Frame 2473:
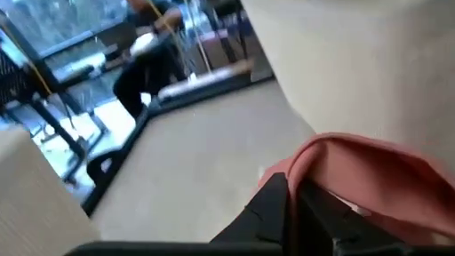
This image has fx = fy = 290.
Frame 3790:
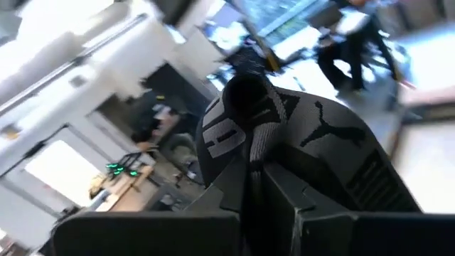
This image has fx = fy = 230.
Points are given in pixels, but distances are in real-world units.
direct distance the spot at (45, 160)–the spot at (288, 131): 4.4m.
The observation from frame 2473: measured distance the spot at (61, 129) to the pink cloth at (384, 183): 3.6m.
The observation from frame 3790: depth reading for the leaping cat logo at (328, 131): 0.1m.
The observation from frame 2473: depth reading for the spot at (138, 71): 2.4m.
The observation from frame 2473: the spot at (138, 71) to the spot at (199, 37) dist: 0.9m.
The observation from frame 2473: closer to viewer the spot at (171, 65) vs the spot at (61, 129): The spot at (171, 65).
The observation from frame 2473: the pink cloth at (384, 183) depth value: 0.1m.
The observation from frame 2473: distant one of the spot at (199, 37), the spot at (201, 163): The spot at (199, 37).
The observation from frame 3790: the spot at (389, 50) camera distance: 1.9m.
